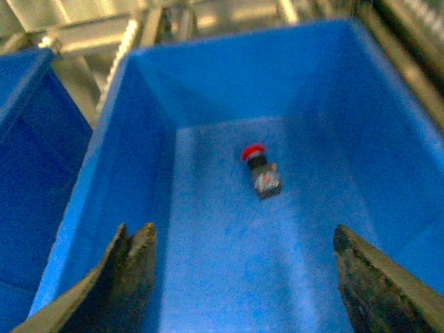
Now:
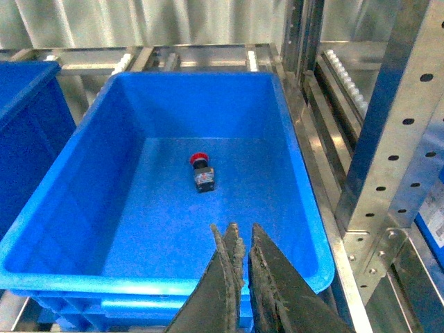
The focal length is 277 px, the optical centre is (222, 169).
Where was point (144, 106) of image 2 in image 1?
[170, 90]
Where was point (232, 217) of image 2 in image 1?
[314, 231]
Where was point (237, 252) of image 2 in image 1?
on the gripper
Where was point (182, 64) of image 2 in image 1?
[202, 23]
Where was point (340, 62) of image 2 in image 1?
out of view
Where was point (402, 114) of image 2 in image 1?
out of view
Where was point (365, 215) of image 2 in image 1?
out of view
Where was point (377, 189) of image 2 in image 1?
out of view
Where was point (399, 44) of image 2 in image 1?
out of view
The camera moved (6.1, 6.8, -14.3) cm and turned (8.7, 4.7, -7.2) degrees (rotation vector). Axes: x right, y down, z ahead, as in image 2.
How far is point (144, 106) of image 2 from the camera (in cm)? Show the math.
Same point in image 1: (170, 90)
Lens distortion: small
With the camera's turn undone = (170, 90) rotated by (-8.7, -4.7, 7.2) degrees = (156, 126)
Disparity in y = 126 - 106 = 20 px
Pixels from centre = 126 - 169 = -43 px
Depth = (focal length × move down - pixels from centre × move ahead) / disparity = (277 × 6.8 - (-43) × (-14.3)) / 20 = (1883.6 - 614.9) / 20 = 1268.7 / 20 = 63.4 cm
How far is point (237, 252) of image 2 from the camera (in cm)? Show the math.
Same point in image 1: it moves with the camera, so can't triangulate
Depth by eye ≈ 8.0 cm
